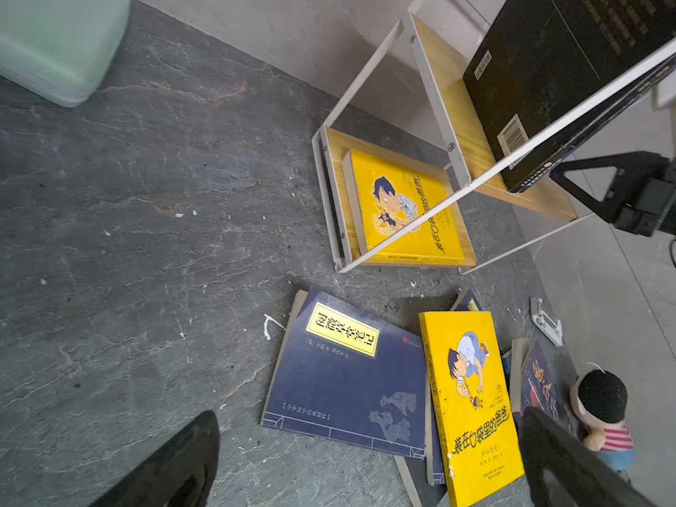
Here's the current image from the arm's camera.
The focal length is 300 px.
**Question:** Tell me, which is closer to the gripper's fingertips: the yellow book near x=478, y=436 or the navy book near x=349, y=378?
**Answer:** navy book

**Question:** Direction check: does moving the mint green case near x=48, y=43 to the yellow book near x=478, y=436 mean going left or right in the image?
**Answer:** right

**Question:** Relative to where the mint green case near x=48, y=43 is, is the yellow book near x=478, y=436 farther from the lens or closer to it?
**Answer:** farther

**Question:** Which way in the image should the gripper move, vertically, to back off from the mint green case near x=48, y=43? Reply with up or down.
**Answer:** down

